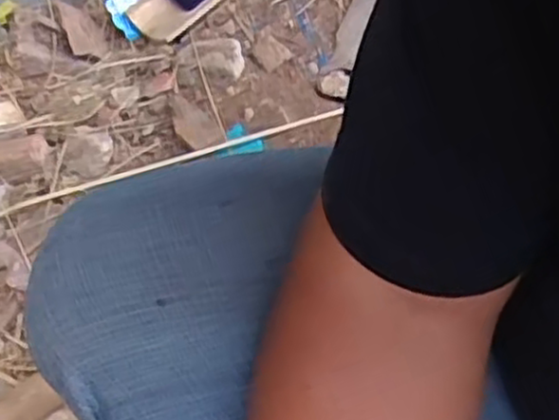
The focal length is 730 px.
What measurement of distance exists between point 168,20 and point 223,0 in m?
0.078

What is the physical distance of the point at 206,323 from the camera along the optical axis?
367 mm

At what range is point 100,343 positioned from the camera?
0.360 metres

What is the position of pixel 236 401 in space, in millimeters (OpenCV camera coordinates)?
(-23, 100, 372)

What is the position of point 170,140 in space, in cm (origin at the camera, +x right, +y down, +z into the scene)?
(-13.8, -8.4, 93.8)

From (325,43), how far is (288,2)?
3.19 inches

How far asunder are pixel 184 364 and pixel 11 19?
0.770 metres

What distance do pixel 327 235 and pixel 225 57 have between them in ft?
2.295

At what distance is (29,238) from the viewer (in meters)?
0.825

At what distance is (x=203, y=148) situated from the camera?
90.6 cm

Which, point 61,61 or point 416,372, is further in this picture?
point 61,61

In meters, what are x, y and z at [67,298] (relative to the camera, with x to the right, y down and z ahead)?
(-0.107, 0.045, 0.366)

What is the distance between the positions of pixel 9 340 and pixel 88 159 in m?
0.249

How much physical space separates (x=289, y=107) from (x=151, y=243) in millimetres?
603

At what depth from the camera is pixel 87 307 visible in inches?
14.27

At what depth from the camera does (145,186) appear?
0.393 meters

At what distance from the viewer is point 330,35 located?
3.365 ft

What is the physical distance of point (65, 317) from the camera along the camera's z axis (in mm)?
365

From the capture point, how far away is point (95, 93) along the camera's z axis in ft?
3.112
